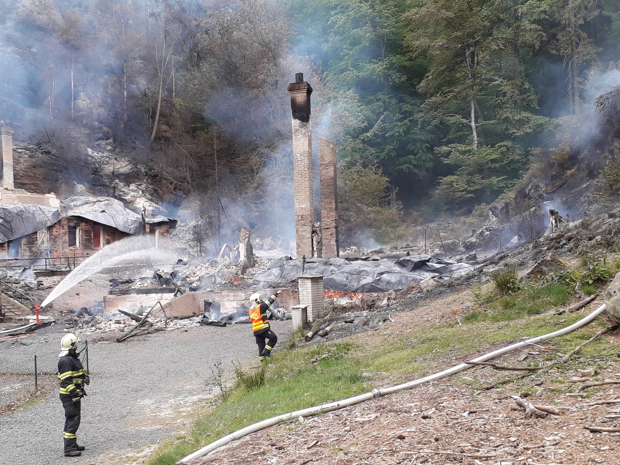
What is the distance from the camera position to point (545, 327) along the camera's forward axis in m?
7.04

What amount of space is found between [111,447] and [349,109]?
117 ft

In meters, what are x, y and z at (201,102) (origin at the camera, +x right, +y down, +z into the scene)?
(-8.46, -10.14, 43.72)

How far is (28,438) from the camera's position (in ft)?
23.5

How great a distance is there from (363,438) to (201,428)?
2686 millimetres

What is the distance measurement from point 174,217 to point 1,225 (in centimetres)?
1235

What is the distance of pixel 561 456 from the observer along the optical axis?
11.4ft

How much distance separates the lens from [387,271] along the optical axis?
19.9 metres

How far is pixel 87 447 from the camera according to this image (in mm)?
6690

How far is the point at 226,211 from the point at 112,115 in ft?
40.4

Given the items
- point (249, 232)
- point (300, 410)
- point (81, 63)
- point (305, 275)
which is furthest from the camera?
point (81, 63)

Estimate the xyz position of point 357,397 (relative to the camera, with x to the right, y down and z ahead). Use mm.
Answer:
(454, 1613, 5624)

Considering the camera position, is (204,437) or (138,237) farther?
(138,237)

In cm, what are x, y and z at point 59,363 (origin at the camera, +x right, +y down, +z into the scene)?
(-309, 162, 675)

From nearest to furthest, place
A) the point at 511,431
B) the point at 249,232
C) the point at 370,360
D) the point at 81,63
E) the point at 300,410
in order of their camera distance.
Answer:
the point at 511,431
the point at 300,410
the point at 370,360
the point at 249,232
the point at 81,63

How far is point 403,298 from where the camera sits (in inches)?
586

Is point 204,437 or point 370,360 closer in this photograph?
point 204,437

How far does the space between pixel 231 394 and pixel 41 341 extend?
10.5 meters

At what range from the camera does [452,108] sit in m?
42.6

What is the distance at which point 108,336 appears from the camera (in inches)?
663

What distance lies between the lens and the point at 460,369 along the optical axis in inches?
232

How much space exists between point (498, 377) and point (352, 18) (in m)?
43.1

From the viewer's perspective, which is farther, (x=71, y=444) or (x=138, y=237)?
(x=138, y=237)
